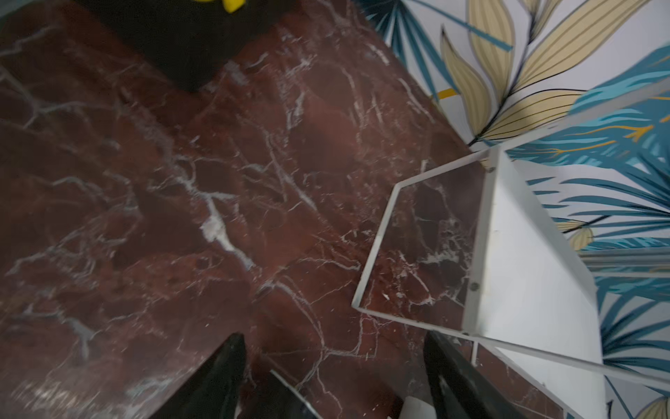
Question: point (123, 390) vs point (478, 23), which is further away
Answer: point (478, 23)

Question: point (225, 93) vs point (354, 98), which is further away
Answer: point (354, 98)

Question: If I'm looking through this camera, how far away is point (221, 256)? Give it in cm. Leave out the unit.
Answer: 24.3

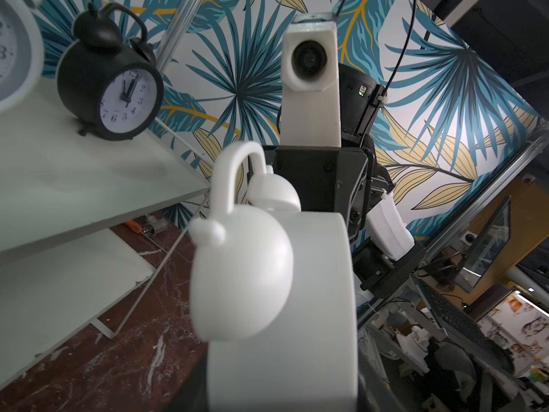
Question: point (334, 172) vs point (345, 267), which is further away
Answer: point (334, 172)

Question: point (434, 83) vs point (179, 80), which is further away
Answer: point (179, 80)

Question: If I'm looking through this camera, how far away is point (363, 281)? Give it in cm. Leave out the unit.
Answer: 45.8

